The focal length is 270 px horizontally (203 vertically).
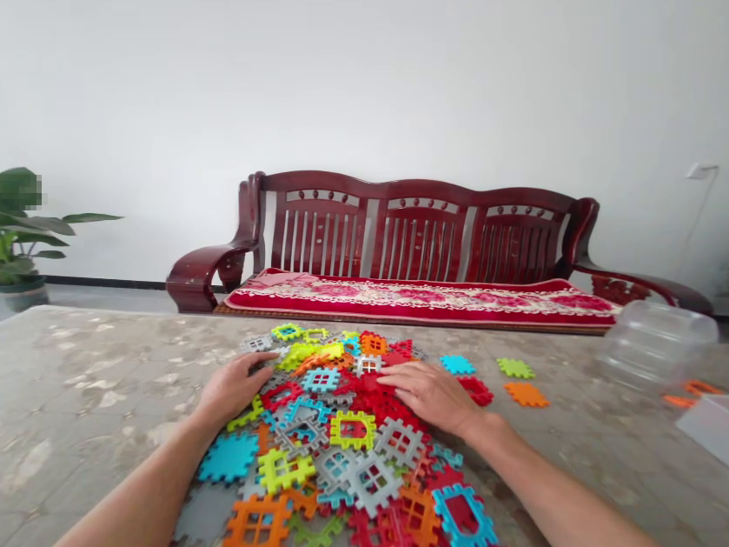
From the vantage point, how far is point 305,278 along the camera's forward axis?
1283 mm

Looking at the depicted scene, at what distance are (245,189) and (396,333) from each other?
1.096 m

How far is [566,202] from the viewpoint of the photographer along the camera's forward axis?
1420mm

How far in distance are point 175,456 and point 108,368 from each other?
11.27 inches

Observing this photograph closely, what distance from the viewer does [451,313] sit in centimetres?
98.0

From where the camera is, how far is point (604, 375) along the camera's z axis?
53.2 cm

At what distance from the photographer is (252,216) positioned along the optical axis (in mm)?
1245

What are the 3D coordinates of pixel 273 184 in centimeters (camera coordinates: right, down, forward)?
(-42.3, -54.9, 124.7)

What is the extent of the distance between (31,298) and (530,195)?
2680 mm

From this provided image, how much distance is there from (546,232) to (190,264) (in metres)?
1.632

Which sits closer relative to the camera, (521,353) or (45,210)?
(521,353)

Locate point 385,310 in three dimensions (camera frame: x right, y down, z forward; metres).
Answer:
(0.071, 0.169, 0.950)

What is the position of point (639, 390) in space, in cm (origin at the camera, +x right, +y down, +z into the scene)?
(48.3, 27.5, 50.3)

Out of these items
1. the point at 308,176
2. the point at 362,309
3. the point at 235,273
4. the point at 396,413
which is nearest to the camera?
the point at 396,413

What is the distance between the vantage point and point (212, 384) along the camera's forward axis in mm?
354

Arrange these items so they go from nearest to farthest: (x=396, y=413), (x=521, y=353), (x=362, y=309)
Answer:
(x=396, y=413) → (x=521, y=353) → (x=362, y=309)

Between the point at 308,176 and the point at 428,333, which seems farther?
the point at 308,176

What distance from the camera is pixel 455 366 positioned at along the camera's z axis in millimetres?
513

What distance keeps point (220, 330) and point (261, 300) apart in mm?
393

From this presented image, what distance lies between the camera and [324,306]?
0.937 m

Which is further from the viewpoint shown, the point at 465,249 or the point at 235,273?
the point at 465,249

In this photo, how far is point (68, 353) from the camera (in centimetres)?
45.5

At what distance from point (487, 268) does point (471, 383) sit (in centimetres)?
114.3
